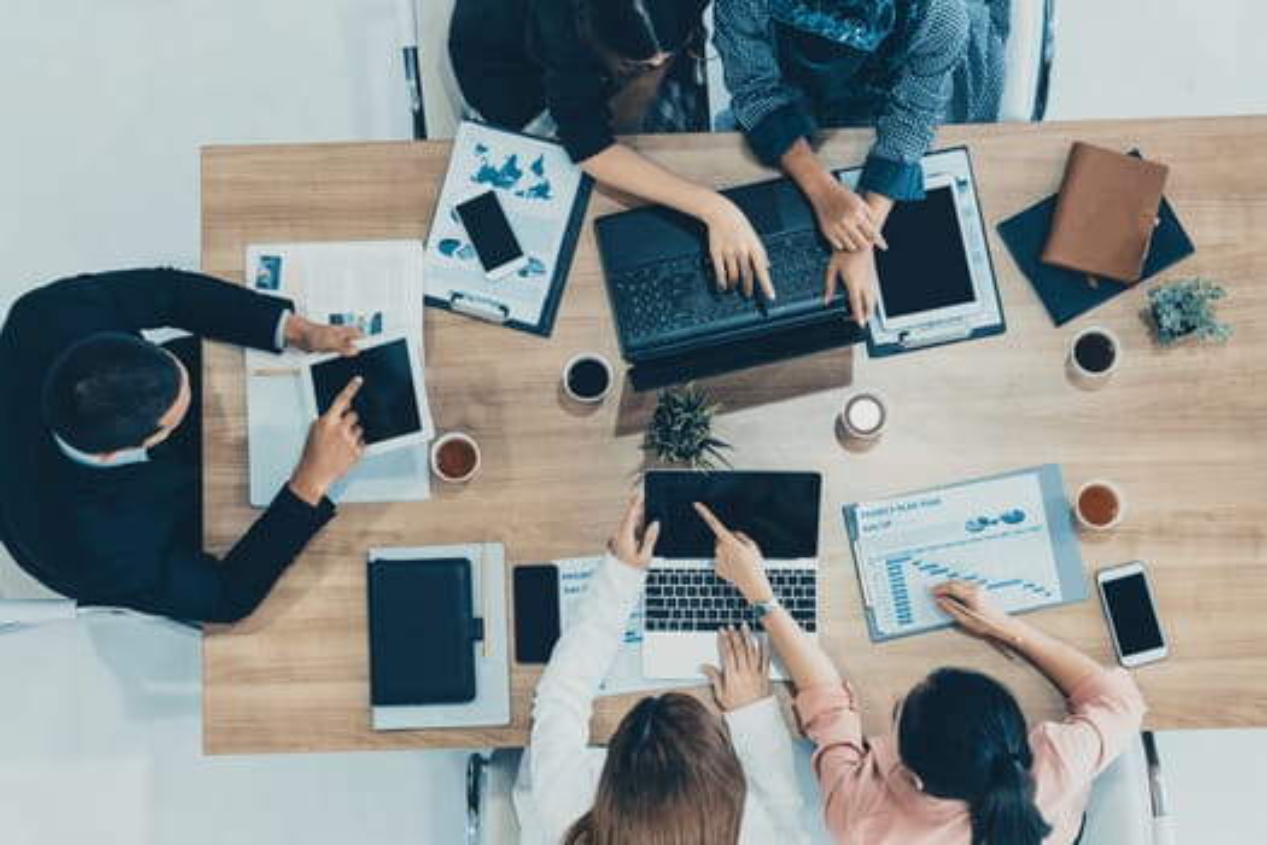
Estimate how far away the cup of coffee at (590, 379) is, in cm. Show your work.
Edges: (560, 378), (613, 378)
Real size ≈ 8.6 cm
Apparent size = 613 − 560 = 53 px
Focal length ≈ 1140 px
Distance from the camera = focal length × real size / apparent size = 1140 × 8.6 / 53 = 185.0 cm
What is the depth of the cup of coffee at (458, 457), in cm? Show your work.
Edges: (455, 432), (455, 483)
Real size ≈ 8.3 cm
Apparent size = 483 − 432 = 51 px
Distance from the camera = focal length × real size / apparent size = 1140 × 8.3 / 51 = 185.5 cm
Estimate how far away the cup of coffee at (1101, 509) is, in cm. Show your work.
Edges: (1073, 506), (1124, 506)
Real size ≈ 8.2 cm
Apparent size = 1124 − 1073 = 51 px
Distance from the camera = focal length × real size / apparent size = 1140 × 8.2 / 51 = 183.3 cm
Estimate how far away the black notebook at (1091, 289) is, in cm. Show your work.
Edges: (1023, 276), (1167, 199)
Real size ≈ 26.9 cm
Apparent size = √((1167 − 1023)² + (276 − 199)²) = 163 px
Distance from the camera = focal length × real size / apparent size = 1140 × 26.9 / 163 = 188.1 cm
